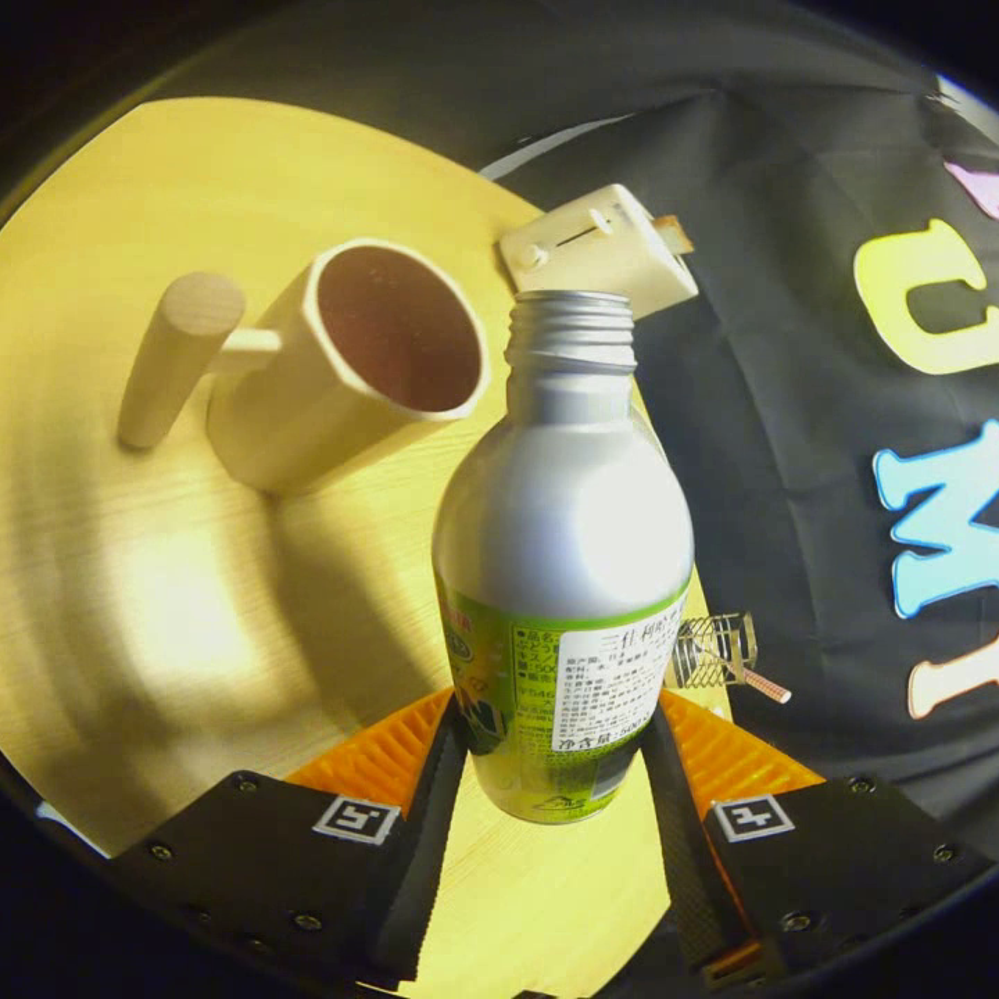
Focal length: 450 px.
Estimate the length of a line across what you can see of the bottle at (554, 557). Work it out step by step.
Physical size ≈ 5.5 cm
Endpoints: (433, 557), (694, 557)
Size in the image = 694 − 433 = 261 px
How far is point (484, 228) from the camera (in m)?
0.455
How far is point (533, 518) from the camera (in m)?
0.082
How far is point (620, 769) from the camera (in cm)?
12.4
